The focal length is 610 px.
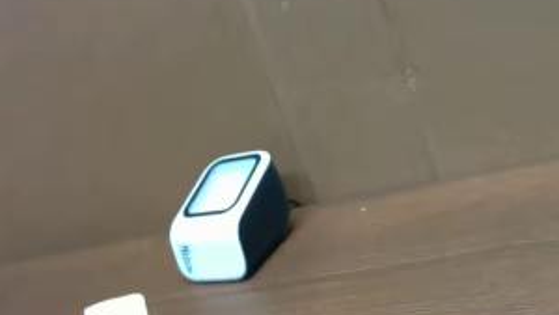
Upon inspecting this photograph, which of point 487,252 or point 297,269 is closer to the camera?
point 487,252

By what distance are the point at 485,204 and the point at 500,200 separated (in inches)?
0.57

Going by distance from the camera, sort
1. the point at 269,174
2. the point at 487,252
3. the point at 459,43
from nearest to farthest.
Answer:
the point at 487,252
the point at 459,43
the point at 269,174

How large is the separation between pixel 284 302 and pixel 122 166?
37.7 centimetres

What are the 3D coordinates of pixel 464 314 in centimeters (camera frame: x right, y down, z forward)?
(13.1, 11.1, 40.7)

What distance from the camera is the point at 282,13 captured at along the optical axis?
639 mm

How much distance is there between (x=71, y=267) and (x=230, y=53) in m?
0.368

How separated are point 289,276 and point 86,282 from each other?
314 mm

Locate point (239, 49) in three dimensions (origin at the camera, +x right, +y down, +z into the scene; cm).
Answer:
(-3.9, -11.4, 67.7)

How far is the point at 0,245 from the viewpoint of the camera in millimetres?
997

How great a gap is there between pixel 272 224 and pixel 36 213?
1.474ft

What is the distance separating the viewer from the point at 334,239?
1.993 ft

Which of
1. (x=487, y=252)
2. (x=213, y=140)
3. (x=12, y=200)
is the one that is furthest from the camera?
(x=12, y=200)

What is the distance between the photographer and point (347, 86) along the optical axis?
0.641 metres

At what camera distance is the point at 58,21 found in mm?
763

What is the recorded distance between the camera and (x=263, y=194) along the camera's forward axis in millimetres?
624

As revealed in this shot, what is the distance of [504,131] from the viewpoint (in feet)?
1.936

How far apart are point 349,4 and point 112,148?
1.227 feet

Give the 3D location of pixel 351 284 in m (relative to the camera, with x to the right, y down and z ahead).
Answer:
(0.062, 0.109, 0.510)

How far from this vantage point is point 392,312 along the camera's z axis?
17.58 inches

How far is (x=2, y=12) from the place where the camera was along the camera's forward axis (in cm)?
79.3

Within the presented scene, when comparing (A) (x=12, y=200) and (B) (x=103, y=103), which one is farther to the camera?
(A) (x=12, y=200)

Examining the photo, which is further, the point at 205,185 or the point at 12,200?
the point at 12,200
